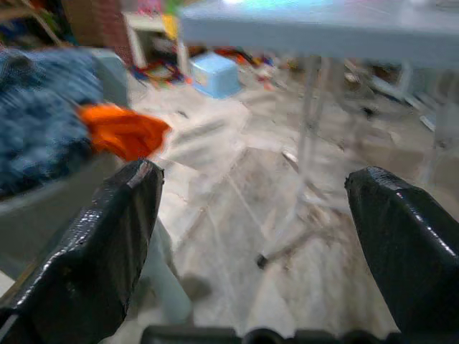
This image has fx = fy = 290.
(1) Could you estimate how far the orange cloth @ (125,132) is from the camera?
Solution: 44.2 cm.
(2) Width of the orange cloth @ (125,132) greater than 20 cm? Yes or no?
Solution: No.
(3) What's the overall length of the orange cloth @ (125,132)?
Solution: 11.9 cm.
